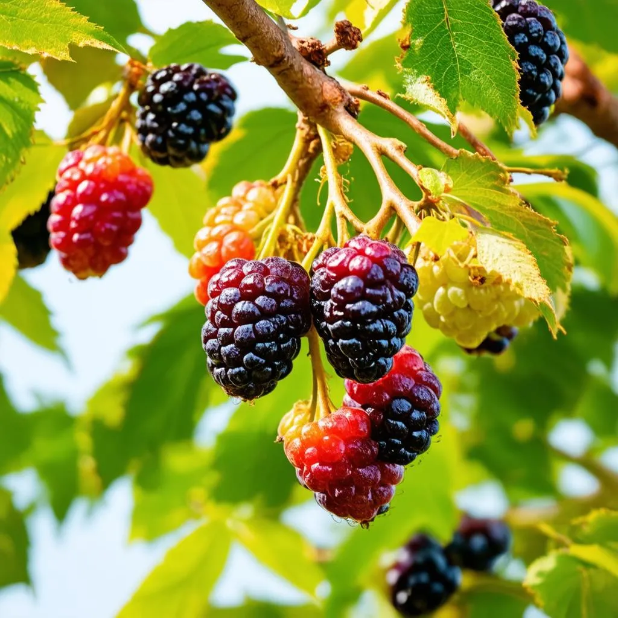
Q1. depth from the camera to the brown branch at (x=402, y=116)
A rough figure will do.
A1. Approx. 229 mm.

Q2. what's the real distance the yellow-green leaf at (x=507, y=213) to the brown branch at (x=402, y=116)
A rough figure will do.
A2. Approx. 29 mm.

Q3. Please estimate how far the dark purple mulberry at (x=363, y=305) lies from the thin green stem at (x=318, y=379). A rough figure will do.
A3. Approx. 25 mm.

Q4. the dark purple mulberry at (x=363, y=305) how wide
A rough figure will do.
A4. Approx. 17 mm.

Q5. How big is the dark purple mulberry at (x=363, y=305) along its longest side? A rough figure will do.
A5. Approx. 23 mm.

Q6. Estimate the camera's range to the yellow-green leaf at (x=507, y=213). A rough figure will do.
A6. Approx. 215 mm.

